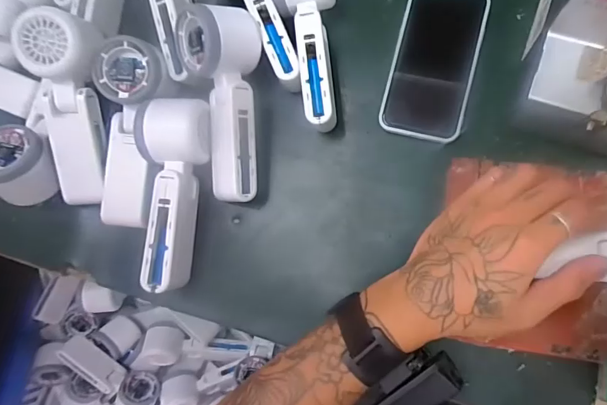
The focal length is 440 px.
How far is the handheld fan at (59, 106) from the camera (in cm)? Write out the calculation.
Edges: (60, 8), (66, 203)
Real span: about 17.2 cm
Apparent span = sqrt((66 - 60)^2 + (203 - 8)^2) = 195 px
Distance from the camera = focal length * real span / apparent span = 440 * 17.2 / 195 = 38.8 cm
